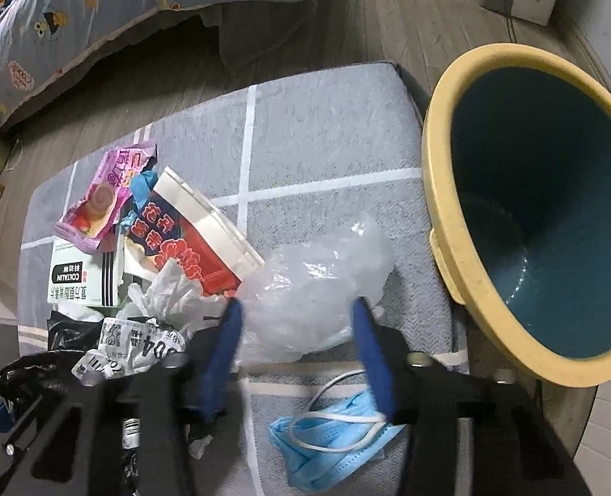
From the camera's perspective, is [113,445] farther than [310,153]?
No

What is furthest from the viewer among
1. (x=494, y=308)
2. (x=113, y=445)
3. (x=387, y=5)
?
(x=387, y=5)

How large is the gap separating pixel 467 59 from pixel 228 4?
0.48 metres

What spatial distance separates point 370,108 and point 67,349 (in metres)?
0.25

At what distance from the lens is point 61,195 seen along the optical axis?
263 millimetres

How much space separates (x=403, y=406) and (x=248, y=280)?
104 mm

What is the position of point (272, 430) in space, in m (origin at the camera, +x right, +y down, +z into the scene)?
(-0.018, 0.105, 0.142)

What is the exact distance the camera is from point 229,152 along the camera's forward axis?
0.21 metres

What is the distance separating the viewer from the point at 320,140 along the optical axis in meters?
0.20

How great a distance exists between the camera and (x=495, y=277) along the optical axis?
290mm

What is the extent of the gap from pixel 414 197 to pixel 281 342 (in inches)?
4.56

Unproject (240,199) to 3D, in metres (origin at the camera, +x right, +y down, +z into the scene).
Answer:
(-0.047, -0.035, 0.202)

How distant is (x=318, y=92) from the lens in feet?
0.67

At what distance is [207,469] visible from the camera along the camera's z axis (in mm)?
162

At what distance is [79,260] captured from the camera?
0.21 m

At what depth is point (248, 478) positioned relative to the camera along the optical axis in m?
0.15

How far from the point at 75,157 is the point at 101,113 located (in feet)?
0.50

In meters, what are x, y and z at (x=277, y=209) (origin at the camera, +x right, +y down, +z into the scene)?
(-0.019, -0.026, 0.193)

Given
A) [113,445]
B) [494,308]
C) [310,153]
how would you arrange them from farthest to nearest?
[310,153]
[494,308]
[113,445]

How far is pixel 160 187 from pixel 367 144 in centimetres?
14.1

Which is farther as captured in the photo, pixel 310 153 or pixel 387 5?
pixel 387 5

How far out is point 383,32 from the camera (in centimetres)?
49.0

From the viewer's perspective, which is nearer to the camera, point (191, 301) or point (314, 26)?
point (191, 301)
